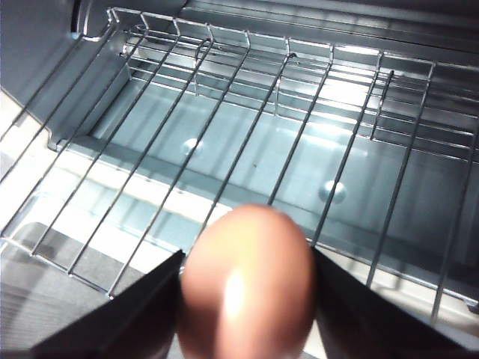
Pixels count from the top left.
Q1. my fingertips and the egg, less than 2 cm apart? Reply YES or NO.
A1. NO

